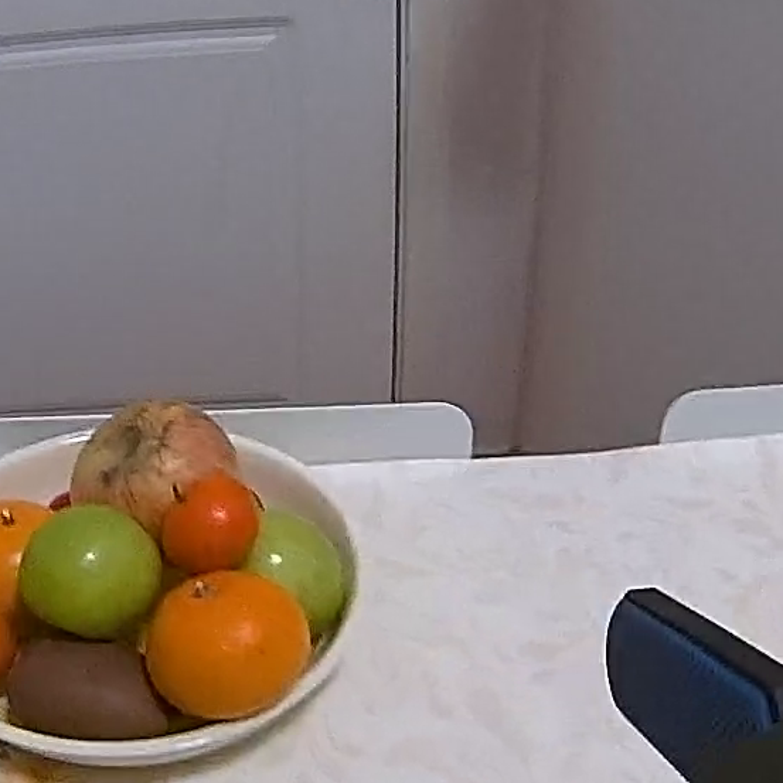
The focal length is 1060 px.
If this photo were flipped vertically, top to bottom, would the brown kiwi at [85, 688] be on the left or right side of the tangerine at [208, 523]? Left.
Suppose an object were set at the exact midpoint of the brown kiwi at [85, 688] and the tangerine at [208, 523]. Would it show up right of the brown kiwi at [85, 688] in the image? Yes.
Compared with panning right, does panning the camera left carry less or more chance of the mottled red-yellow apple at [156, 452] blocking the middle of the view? More.
